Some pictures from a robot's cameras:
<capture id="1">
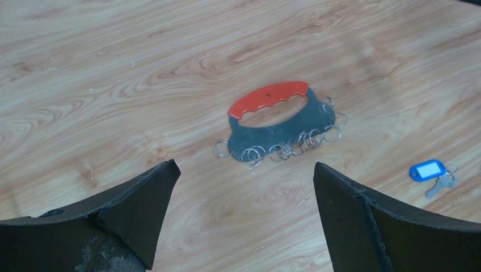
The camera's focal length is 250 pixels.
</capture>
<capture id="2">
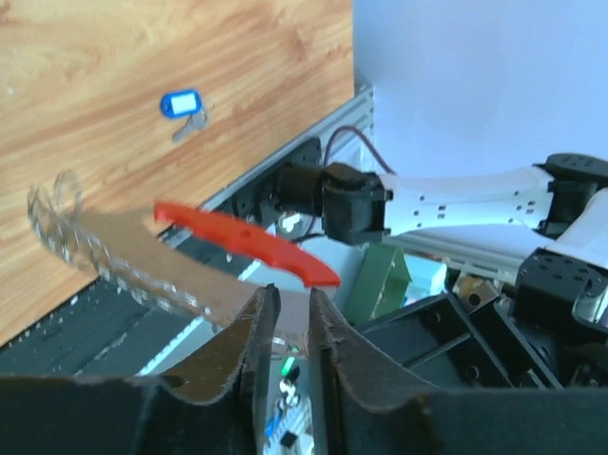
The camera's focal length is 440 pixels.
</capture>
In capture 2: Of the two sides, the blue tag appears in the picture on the left.
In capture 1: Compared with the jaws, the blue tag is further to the right in the image.
